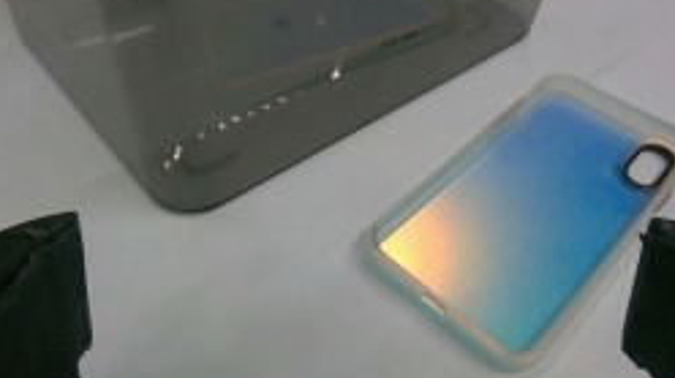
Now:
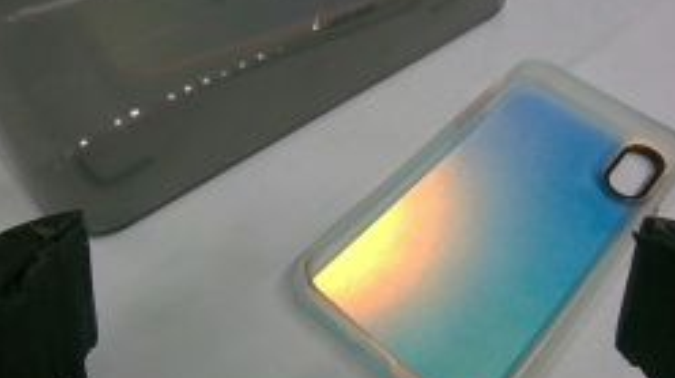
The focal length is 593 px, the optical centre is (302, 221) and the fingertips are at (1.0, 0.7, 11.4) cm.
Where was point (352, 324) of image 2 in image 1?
[413, 280]
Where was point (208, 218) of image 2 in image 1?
[286, 200]
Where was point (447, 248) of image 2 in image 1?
[489, 225]
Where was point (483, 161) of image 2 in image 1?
[517, 157]
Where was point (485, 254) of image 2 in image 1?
[521, 230]
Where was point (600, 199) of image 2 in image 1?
[620, 188]
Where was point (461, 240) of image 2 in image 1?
[500, 219]
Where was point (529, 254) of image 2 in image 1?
[560, 230]
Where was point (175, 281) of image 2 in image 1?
[261, 249]
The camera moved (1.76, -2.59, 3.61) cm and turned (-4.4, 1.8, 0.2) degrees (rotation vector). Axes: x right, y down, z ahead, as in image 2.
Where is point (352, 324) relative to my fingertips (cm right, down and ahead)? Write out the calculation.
In image 1: (413, 280)
Lens distortion: small
With the camera's turn undone = (413, 280) rotated by (4.4, -1.8, -0.2) degrees = (393, 234)
Disparity in y = 234 - 324 = -90 px
Pixels from centre = 234 - 221 = 13 px
Depth = (focal length * move down - pixels from centre * move ahead) / disparity = (593 * (-2.59) - 13 * 3.61) / (-90) = (-1535.87 - 46.93) / (-90) = -1582.8 / (-90) = 17.6 cm
Right of the camera = (x - centre x) * depth / focal length = (352 - 302) * 17.6 / 593 = 1.5 cm
Down from the camera = (y - centre y) * depth / focal length = (324 - 221) * 17.6 / 593 = 3.1 cm
Offset = (right, down, depth) - fingertips = (1.5, 3.1, 17.6) - (1.0, 0.7, 11.4) = (0.5, 2.4, 6.2) cm
Between the fingers? no
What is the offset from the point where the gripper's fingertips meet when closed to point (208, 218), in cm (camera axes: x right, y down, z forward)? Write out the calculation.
In image 1: (286, 200)
Lens distortion: small
With the camera's turn undone = (286, 200) rotated by (4.4, -1.8, -0.2) degrees = (267, 154)
Disparity in y = 154 - 218 = -64 px
Pixels from centre = 154 - 221 = -67 px
Depth = (focal length * move down - pixels from centre * move ahead) / disparity = (593 * (-2.59) - (-67) * 3.61) / (-64) = (-1535.87 - (-241.87)) / (-64) = -1294 / (-64) = 20.2 cm
Right of the camera = (x - centre x) * depth / focal length = (208 - 302) * 20.2 / 593 = -3.2 cm
Down from the camera = (y - centre y) * depth / focal length = (218 - 221) * 20.2 / 593 = -0.1 cm
Offset = (right, down, depth) - fingertips = (-3.2, -0.1, 20.2) - (1.0, 0.7, 11.4) = (-4.2, -0.8, 8.8) cm
Between the fingers? no
